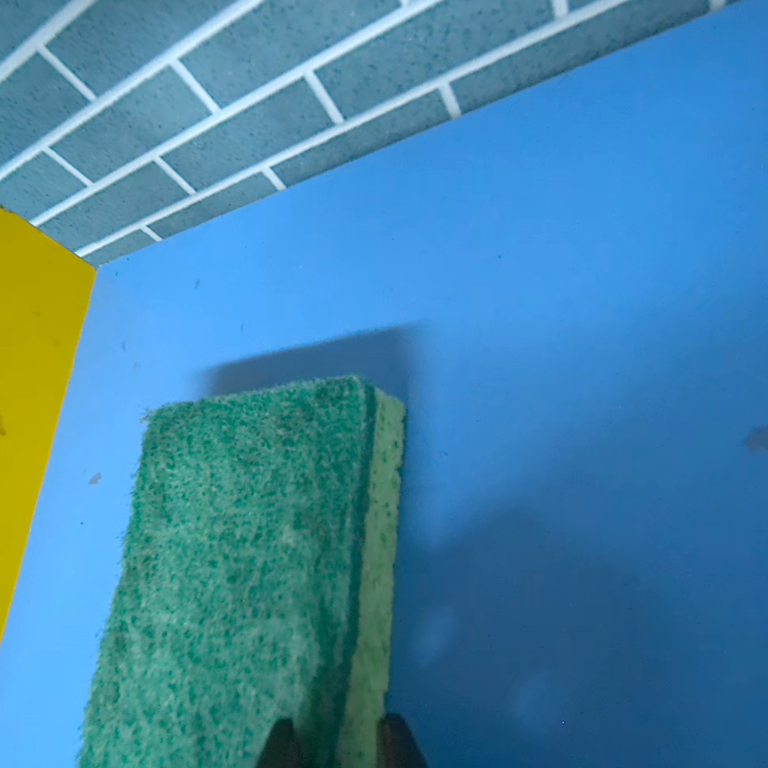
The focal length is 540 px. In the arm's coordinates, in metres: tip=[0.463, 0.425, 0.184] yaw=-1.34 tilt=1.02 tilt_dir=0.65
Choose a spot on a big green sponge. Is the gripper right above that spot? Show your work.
Big green sponge: pixel (246, 638)
Where the gripper would land: (324, 744)
Error right in the picture ≈ -0.016 m
Error up in the picture ≈ 0.017 m
Picture right, in the arm's axes = (cos(yaw), sin(yaw)) = (cos(-1.34), sin(-1.34)) = (0.229, -0.973)
Picture up, in the arm's axes = (-sin(yaw), cos(yaw)) = (0.973, 0.229)
Move = error right * picture right + error up * picture up = -0.016 * (0.229, -0.973) + 0.017 * (0.973, 0.229) = (0.013, 0.019) m
Target = tip + move = (0.463, 0.425) + (0.013, 0.019) = (0.476, 0.444) m
Distance to move = sqrt(0.013^2 + 0.019^2) = 0.023 m
Lined up (within 0.02 m)? 0.023 >= 0.02, so no
